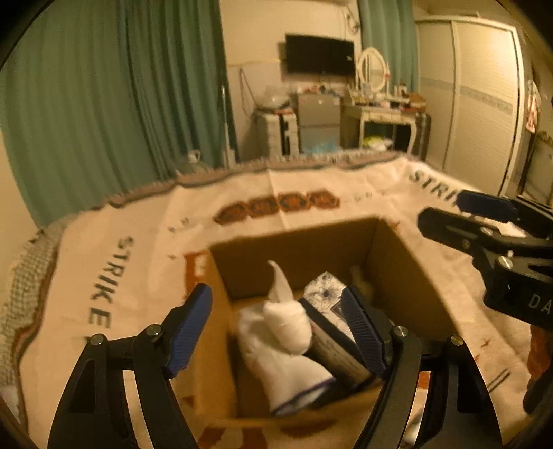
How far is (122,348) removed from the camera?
0.204 ft

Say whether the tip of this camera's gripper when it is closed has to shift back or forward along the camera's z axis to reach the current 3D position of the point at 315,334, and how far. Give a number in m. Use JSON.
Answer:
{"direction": "forward", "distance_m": 0.048}

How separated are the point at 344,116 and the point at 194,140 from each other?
152.0 centimetres

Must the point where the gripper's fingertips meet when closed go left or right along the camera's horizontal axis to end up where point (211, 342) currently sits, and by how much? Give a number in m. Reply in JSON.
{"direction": "left", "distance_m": 0.054}

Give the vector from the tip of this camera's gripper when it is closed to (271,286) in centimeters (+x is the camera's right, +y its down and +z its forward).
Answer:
(-0.3, 3.9, 15.4)

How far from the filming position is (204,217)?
0.43 metres

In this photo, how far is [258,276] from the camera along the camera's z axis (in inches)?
10.56

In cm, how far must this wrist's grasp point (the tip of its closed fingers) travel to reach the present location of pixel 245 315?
8.7

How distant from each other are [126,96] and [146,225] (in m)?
1.75

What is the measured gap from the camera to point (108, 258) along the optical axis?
1.096ft

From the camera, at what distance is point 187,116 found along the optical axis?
1.72 meters

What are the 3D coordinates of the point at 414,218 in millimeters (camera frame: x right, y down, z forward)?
(278, -28, 356)

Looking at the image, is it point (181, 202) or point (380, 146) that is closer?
point (181, 202)

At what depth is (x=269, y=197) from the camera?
452 millimetres

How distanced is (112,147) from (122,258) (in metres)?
1.31

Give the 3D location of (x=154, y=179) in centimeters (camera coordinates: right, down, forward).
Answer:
(-119.7, -52.9, 185.2)

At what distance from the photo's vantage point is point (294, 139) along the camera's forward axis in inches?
64.81

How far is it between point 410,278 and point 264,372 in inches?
6.85

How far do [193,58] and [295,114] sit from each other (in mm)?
1134

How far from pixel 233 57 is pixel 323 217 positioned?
192.6 centimetres

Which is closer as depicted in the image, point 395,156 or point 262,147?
point 395,156

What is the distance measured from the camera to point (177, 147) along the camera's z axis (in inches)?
73.40

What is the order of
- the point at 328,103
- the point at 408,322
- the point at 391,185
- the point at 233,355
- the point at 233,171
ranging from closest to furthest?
the point at 408,322 → the point at 233,355 → the point at 391,185 → the point at 233,171 → the point at 328,103

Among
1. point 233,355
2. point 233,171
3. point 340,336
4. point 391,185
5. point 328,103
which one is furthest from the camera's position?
point 328,103

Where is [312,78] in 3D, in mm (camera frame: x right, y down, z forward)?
(374, -1482, 1643)

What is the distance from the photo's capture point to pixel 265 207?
42.6 centimetres

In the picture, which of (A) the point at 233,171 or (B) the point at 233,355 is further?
(A) the point at 233,171
